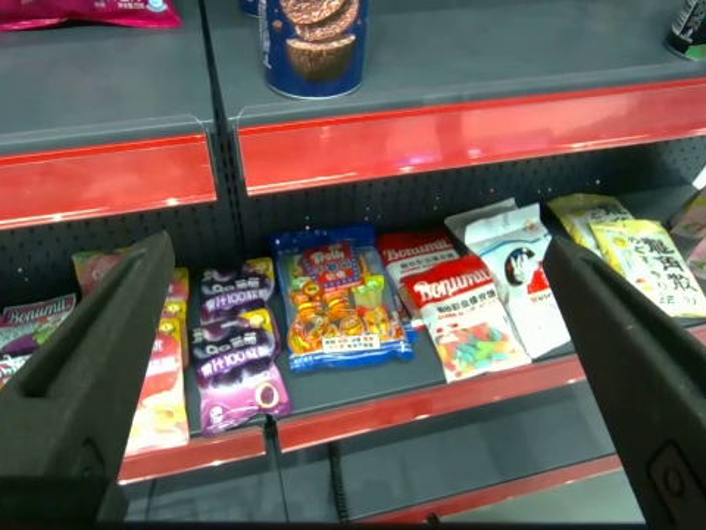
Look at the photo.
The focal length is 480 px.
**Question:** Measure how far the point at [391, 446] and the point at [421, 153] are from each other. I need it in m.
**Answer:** 0.830m

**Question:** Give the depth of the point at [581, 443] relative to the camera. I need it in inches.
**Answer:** 41.9in

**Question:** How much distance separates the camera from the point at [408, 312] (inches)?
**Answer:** 27.6in

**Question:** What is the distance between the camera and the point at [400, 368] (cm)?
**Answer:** 65.6cm

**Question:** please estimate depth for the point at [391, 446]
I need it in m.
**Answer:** 1.007m

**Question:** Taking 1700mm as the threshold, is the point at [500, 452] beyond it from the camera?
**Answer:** no

